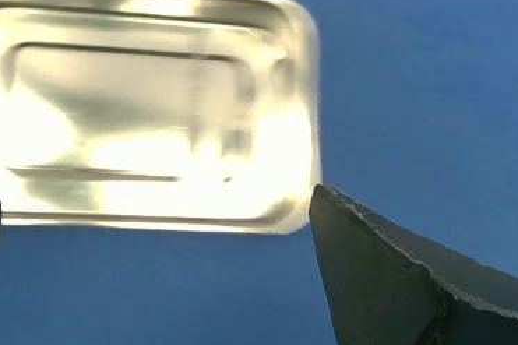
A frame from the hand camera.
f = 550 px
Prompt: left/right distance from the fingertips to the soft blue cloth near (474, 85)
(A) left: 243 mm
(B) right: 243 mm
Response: (B) right: 243 mm

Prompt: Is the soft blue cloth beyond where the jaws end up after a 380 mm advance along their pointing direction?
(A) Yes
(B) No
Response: (B) No

